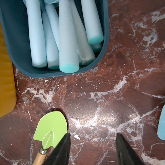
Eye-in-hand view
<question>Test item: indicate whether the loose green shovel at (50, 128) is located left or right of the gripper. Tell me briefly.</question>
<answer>Left for the loose green shovel at (50, 128).</answer>
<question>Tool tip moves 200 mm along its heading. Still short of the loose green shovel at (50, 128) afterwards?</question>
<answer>No.</answer>
